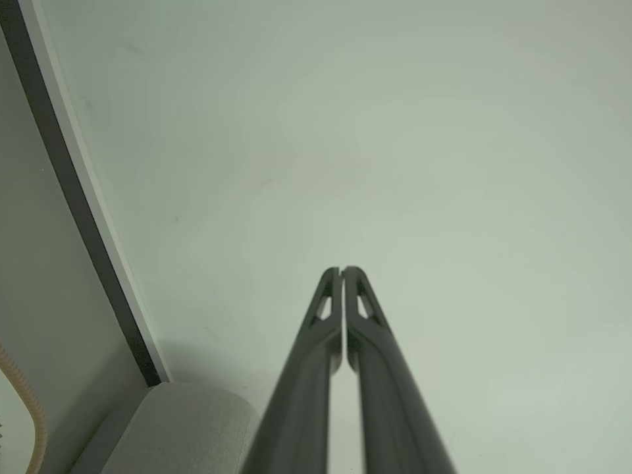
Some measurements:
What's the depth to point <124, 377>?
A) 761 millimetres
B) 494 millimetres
A

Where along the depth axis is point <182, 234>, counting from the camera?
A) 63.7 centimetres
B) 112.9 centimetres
A

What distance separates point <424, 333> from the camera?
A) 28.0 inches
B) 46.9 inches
A

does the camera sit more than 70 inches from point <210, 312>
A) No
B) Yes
A

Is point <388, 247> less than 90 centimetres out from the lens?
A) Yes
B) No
A

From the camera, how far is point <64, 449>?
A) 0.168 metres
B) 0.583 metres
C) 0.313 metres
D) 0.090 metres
B

